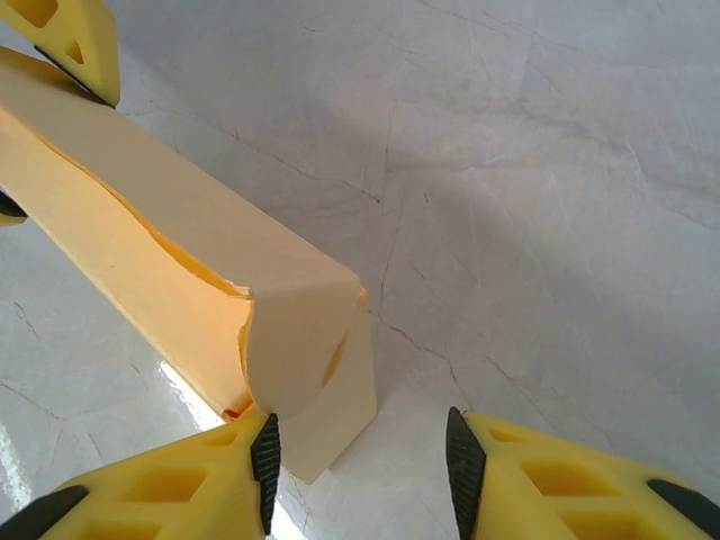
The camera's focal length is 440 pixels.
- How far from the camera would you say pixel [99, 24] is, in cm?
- 14.4 cm.
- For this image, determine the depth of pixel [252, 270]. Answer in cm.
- 8.6 cm.
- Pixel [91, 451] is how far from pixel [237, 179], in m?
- 0.158 m.
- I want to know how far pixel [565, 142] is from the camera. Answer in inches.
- 7.9 in.
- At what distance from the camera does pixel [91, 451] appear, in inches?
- 8.6 in.
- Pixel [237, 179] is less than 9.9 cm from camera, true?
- No.
